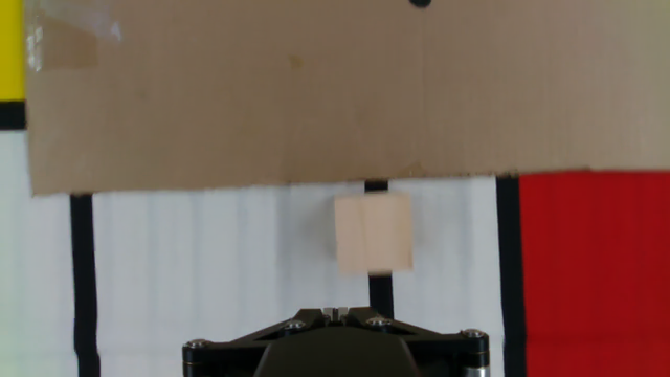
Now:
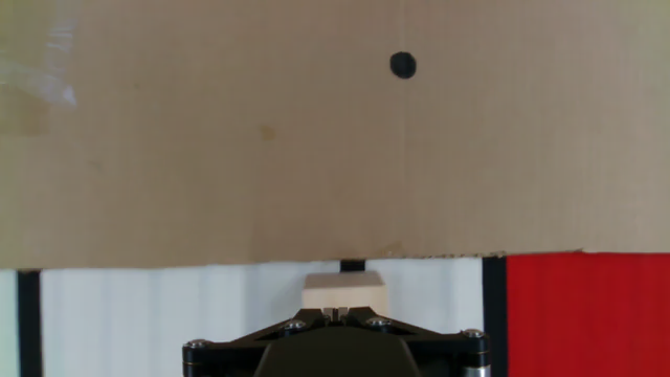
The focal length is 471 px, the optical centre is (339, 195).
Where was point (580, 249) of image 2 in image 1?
[587, 166]
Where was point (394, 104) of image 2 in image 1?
[413, 34]
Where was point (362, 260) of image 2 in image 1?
[386, 179]
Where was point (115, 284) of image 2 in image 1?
[160, 205]
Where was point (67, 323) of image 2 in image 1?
[116, 241]
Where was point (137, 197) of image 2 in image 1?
[179, 124]
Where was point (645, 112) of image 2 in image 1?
[646, 39]
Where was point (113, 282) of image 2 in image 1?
[158, 203]
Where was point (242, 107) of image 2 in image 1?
[273, 40]
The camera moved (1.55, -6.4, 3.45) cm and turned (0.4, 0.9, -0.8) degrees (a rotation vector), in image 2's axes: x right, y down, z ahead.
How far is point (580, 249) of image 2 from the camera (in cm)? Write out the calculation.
Same point in image 1: (587, 166)
Lens distortion: small
With the camera's turn undone = (587, 166) rotated by (-0.4, -0.9, 0.8) degrees = (578, 173)
Shift in y = 173 - 249 = -76 px
Pixels from centre = 173 - 195 = -22 px
Depth = (focal length * move down - pixels from centre * move ahead) / shift = (471 * (-6.4) - (-22) * 3.45) / (-76) = (-3014.4 - (-75.9)) / (-76) = -2938.5 / (-76) = 38.7 cm
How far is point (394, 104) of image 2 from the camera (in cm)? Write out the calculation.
Same point in image 1: (413, 34)
Lens distortion: small
With the camera's turn undone = (413, 34) rotated by (-0.4, -0.9, 0.8) degrees = (407, 39)
Shift in y = 39 - 104 = -65 px
Pixels from centre = 39 - 195 = -156 px
Depth = (focal length * move down - pixels from centre * move ahead) / shift = (471 * (-6.4) - (-156) * 3.45) / (-65) = (-3014.4 - (-538.2)) / (-65) = -2476.2 / (-65) = 38.1 cm
